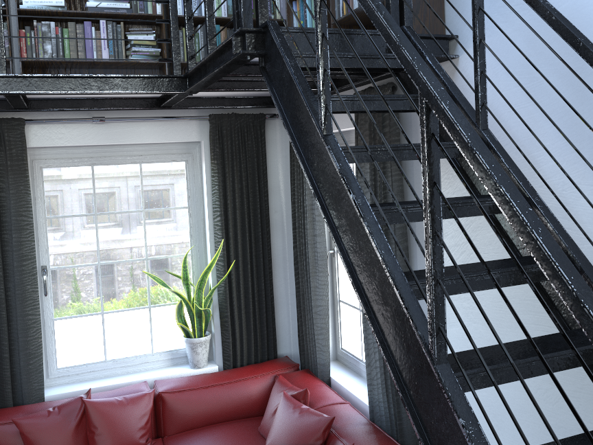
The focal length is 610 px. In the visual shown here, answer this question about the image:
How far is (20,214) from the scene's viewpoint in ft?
12.4

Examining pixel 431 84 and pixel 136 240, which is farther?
pixel 136 240

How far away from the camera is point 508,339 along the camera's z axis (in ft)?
7.88

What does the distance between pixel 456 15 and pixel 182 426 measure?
116 inches

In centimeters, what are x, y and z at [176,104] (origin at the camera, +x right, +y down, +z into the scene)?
(-82, -80, 413)

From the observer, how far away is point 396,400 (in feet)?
10.1

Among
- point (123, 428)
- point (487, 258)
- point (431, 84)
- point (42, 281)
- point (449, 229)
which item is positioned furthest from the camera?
point (42, 281)

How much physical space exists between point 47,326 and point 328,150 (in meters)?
3.08

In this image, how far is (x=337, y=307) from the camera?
4.26 metres

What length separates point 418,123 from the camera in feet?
9.39

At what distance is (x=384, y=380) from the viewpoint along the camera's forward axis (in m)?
3.22

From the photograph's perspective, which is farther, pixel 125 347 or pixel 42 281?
pixel 125 347

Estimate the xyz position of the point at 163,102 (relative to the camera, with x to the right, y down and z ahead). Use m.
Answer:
(-0.90, -0.81, 4.08)

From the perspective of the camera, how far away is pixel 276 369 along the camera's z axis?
166 inches

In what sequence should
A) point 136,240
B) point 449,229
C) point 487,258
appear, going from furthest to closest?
point 136,240 > point 449,229 > point 487,258

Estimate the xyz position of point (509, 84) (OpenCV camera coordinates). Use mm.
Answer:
(801, -520, 2251)

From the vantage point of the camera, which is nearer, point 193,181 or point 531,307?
point 531,307

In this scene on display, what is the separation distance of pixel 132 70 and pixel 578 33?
314 cm

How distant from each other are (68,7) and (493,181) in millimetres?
3592

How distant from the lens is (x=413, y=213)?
173cm

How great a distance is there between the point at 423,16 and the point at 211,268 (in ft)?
7.35

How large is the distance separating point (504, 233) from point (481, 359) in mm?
834

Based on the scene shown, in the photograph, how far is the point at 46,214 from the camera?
4.07 metres
